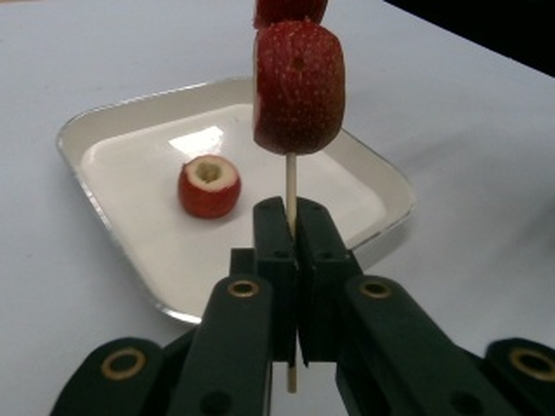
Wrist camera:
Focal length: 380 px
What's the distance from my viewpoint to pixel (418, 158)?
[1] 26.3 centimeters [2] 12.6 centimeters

[1]

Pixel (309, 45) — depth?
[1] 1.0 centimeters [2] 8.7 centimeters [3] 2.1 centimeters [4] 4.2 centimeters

[2]

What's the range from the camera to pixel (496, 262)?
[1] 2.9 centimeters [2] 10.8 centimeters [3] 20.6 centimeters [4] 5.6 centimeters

[3]

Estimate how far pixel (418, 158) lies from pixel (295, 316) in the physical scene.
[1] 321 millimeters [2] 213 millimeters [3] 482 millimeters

[2]

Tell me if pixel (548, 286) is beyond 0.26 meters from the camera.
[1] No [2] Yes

[1]

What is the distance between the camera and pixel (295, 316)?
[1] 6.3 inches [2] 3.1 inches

[2]

